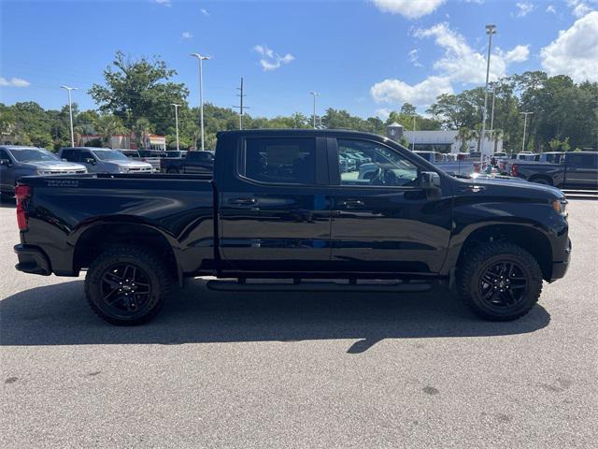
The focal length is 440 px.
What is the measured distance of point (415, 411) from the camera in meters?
2.91

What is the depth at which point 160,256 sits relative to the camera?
174 inches

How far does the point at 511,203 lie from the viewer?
14.0ft

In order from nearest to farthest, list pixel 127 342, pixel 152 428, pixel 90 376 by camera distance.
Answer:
1. pixel 152 428
2. pixel 90 376
3. pixel 127 342

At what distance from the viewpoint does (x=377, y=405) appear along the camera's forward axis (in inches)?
117

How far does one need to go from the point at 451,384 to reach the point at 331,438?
1121mm

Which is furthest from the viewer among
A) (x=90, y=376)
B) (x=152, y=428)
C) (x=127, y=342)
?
(x=127, y=342)

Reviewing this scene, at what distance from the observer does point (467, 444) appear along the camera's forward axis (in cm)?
257

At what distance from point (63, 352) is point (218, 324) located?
1385 mm

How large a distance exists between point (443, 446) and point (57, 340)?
134 inches

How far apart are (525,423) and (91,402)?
2.90m

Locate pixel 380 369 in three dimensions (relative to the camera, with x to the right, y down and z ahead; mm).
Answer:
(653, 1152, 3473)

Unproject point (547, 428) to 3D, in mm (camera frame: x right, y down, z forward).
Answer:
(1554, 1279, 2725)

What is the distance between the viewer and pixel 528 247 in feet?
15.1

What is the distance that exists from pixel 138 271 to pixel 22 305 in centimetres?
167

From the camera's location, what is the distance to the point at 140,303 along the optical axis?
14.2 ft

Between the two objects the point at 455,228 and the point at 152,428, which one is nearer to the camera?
the point at 152,428

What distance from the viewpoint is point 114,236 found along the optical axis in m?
4.45

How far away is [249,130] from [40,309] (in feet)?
9.93

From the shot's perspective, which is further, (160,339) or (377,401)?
(160,339)

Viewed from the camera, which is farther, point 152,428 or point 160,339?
point 160,339

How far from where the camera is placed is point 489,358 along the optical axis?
11.9ft

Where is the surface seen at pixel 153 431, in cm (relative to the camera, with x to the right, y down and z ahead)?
(-90, 129, 271)
